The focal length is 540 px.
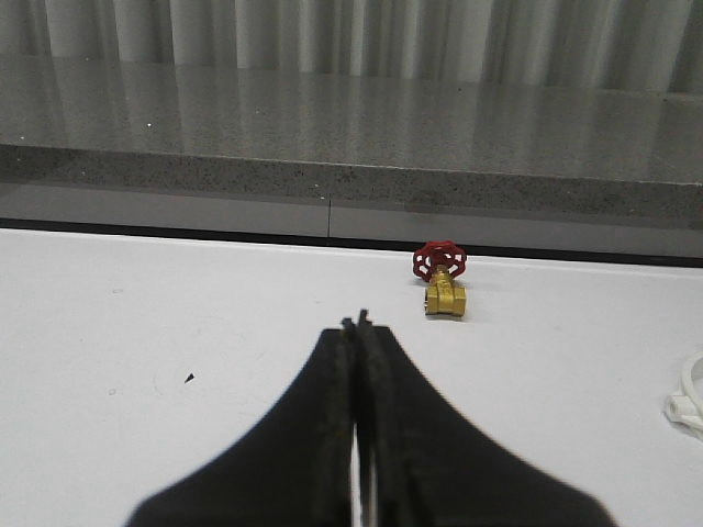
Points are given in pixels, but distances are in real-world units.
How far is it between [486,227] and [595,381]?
215mm

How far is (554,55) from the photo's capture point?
1.05 m

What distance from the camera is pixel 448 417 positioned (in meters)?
0.08

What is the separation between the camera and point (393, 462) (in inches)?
2.82

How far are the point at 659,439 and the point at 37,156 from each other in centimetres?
61.4

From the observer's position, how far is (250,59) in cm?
106.7

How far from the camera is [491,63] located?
1.05m

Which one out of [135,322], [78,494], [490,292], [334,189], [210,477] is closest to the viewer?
[210,477]

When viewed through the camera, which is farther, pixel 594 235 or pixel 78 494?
pixel 594 235

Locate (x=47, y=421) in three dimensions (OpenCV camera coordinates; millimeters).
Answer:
(-197, 118, 351)

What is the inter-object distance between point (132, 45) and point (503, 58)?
72.7 cm

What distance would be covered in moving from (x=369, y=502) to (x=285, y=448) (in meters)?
0.03

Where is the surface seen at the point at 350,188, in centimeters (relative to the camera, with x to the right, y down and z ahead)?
(-0.2, -5.4, 56.9)

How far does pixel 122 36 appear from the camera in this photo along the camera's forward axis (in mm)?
1052

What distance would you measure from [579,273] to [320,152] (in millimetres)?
306

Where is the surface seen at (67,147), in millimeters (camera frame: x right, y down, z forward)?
(-295, -95, 563)

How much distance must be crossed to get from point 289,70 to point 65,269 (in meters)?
0.68

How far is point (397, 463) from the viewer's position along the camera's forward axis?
0.07 meters

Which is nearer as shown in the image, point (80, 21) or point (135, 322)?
point (135, 322)

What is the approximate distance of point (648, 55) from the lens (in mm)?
1047

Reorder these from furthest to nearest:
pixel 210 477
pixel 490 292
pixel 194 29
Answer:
pixel 194 29 > pixel 490 292 > pixel 210 477

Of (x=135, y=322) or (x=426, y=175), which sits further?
(x=426, y=175)

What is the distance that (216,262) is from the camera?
555 mm
